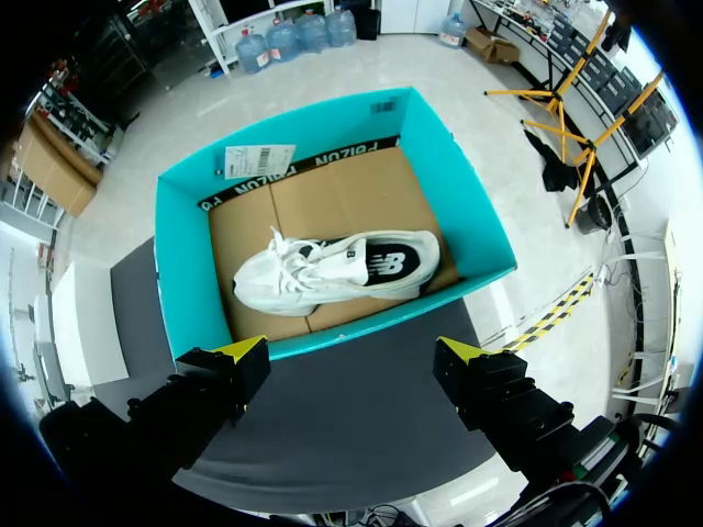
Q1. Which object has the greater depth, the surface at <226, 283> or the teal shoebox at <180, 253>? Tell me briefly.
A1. The surface at <226, 283> sits farther back.

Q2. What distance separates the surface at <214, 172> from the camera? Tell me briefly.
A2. It's 11.9 inches away.

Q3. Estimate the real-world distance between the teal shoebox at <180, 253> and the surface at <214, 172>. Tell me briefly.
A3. It's about 5.3 inches.

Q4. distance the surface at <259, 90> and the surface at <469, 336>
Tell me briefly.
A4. 85.0 inches

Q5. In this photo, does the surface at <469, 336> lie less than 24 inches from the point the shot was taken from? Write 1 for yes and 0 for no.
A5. 1

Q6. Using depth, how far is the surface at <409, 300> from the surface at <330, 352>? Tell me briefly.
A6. It's about 5.8 inches.

